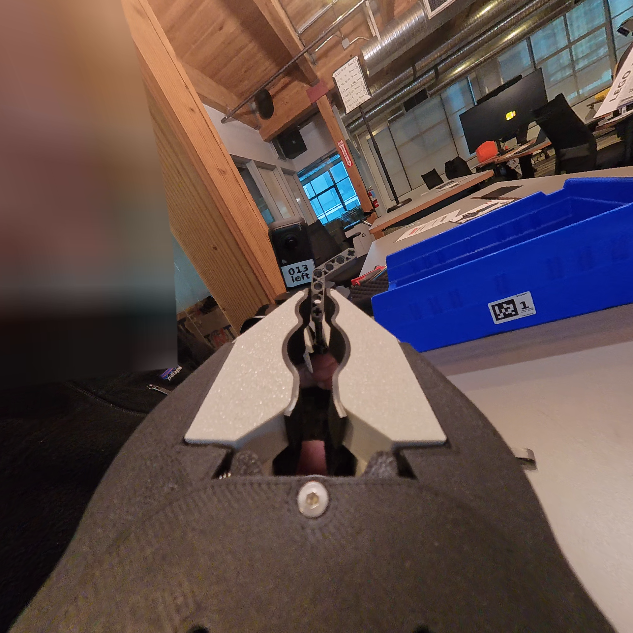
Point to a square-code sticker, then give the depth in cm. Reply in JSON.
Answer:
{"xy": [512, 307], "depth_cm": 29.8}

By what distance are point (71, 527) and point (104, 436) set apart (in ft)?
0.21

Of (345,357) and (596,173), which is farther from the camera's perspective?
(596,173)

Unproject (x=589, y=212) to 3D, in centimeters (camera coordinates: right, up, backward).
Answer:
(36.4, 13.9, -35.5)

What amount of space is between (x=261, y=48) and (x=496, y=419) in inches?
199.49

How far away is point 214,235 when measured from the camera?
0.65 meters

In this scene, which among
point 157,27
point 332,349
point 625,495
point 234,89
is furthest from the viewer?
point 234,89

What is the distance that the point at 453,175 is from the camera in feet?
13.47

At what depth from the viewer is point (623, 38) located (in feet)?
14.89

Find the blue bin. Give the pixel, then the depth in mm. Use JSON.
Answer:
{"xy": [513, 256], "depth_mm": 270}

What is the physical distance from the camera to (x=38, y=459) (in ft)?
0.65

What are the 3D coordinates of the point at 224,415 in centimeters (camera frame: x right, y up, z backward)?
(-2.4, -2.6, -6.9)

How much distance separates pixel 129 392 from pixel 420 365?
11.50 inches

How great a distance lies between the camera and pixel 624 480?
6.08 inches

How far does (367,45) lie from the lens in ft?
11.83

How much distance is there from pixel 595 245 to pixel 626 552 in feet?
0.79

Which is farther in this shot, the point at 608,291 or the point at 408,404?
the point at 608,291

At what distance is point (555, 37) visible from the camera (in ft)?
15.98

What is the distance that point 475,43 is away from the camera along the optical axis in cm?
480.4
